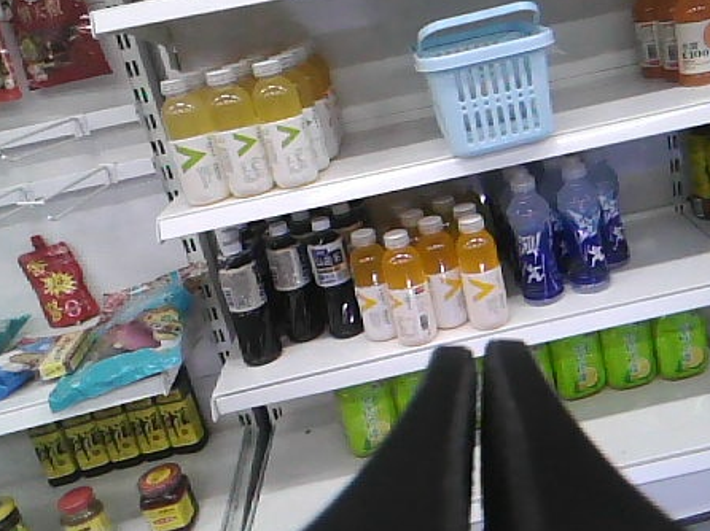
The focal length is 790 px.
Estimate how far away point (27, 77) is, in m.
1.35
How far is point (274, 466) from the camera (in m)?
1.47
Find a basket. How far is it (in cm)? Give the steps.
Pixel: (484, 64)
Edges: (431, 93), (548, 66)
Apparent span = sqrt((548 - 431)**2 + (93 - 66)**2) = 120 px
Actual span ~ 16.9 cm
Distance from the camera = focal length * actual span / apparent span = 790 * 16.9 / 120 = 111.3 cm
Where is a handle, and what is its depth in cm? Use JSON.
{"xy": [513, 8], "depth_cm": 108.5}
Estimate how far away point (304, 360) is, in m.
1.30
